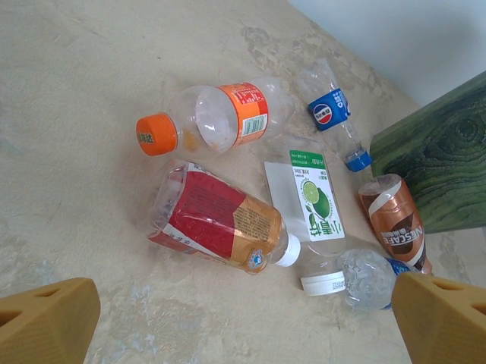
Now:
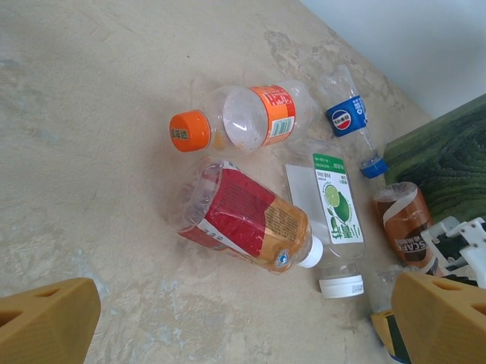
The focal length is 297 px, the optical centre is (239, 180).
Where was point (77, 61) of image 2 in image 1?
[39, 68]
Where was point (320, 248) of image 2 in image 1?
[298, 246]
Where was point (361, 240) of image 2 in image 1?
[342, 236]
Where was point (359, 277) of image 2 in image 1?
[340, 273]
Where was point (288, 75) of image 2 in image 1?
[267, 71]
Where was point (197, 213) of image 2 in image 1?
[161, 218]
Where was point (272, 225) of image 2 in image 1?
[242, 226]
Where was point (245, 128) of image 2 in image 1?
[214, 128]
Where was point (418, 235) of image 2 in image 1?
[403, 227]
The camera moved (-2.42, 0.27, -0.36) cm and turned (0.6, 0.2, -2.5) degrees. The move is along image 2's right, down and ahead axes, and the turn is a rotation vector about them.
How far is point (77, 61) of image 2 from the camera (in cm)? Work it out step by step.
Same point in image 1: (39, 68)
Lens distortion: small
Corrected for the turn = (39, 68) rotated by (-0.6, -0.2, 2.5) degrees = (43, 63)
Parallax in x = 43 - 77 = -34 px
Pixels from centre = 43 - 239 = -196 px
Depth = (focal length * move right - pixels from centre * move ahead) / parallax = (297 * (-2.42) - (-196) * (-0.36)) / (-34) = (-718.74 - 70.56) / (-34) = -789.3 / (-34) = 23.2 cm
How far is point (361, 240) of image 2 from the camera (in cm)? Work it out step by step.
Same point in image 1: (342, 236)
Lens distortion: small
Corrected for the turn = (342, 236) rotated by (-0.6, -0.2, 2.5) degrees = (338, 244)
Parallax in x = 338 - 361 = -23 px
Pixels from centre = 338 - 239 = 99 px
Depth = (focal length * move right - pixels from centre * move ahead) / parallax = (297 * (-2.42) - 99 * (-0.36)) / (-23) = (-718.74 - (-35.64)) / (-23) = -683.1 / (-23) = 29.7 cm
